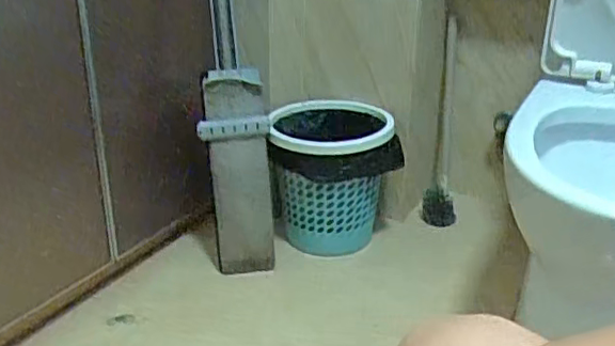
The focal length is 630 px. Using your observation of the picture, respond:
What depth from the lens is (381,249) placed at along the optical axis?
53.50 inches

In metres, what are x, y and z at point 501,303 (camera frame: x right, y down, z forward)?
(0.351, 0.237, 1.148)

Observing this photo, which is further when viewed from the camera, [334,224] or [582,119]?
[334,224]

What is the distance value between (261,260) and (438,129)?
0.502 meters

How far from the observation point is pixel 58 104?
109.8cm

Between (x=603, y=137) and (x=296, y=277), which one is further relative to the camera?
(x=296, y=277)

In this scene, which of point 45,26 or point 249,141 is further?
point 249,141

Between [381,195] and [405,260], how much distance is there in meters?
0.152

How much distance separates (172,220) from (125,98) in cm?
27.8

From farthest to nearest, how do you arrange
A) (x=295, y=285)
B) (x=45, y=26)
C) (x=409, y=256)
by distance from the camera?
(x=409, y=256) > (x=295, y=285) > (x=45, y=26)

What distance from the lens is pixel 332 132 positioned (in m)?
1.445

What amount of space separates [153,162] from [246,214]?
20.9 centimetres

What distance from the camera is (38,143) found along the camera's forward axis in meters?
1.121

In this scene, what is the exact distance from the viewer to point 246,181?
1.244 meters

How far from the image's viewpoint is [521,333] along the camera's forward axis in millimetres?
382

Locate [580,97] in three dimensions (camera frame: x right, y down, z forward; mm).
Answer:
(452, -125, 1050)

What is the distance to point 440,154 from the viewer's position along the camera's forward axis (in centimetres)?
153.4

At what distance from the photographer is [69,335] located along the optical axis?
1.064 metres

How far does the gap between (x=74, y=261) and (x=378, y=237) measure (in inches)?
24.31

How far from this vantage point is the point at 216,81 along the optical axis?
1.176m

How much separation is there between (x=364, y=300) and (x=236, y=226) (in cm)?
29.6

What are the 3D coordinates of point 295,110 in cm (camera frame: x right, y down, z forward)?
(-2.6, -13.1, 133.1)

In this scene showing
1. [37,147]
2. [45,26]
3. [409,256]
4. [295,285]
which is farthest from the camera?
[409,256]
